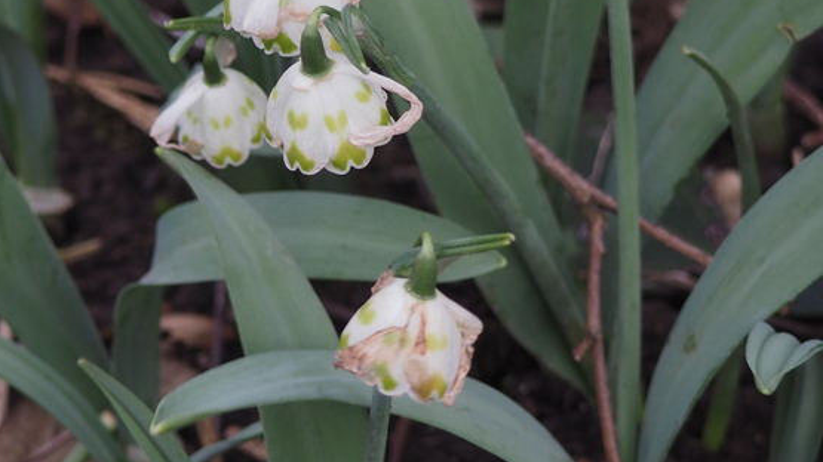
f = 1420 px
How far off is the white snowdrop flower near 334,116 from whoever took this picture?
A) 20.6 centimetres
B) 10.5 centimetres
A
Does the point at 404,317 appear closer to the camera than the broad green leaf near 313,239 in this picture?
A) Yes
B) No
A
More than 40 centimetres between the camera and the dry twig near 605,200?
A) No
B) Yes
A
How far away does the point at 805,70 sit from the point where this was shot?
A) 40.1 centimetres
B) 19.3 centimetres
A
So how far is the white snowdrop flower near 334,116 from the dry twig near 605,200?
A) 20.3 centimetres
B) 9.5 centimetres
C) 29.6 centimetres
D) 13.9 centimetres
B
